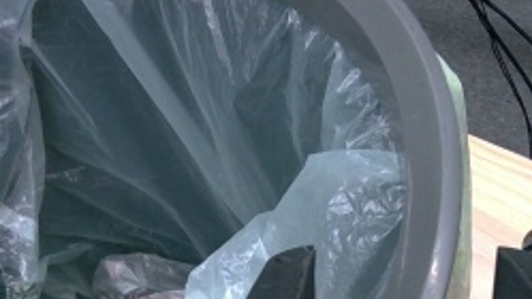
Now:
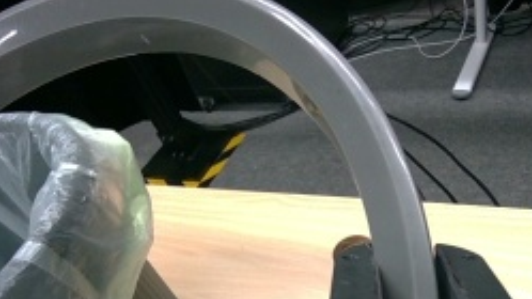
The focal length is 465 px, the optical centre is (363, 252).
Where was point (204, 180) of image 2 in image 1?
hidden
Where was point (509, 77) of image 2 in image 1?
out of view
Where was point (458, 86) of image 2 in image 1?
out of view
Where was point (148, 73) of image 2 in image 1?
out of view
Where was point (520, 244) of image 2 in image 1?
out of view
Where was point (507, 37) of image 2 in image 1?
out of view
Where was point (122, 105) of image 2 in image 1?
out of view
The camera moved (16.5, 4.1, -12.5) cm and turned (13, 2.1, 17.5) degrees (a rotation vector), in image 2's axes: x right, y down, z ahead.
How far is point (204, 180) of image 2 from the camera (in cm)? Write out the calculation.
Same point in image 1: hidden, so can't triangulate
Depth ≈ 174.5 cm
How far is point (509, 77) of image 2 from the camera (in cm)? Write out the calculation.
Same point in image 1: out of view, so can't triangulate
Depth ≈ 174.9 cm
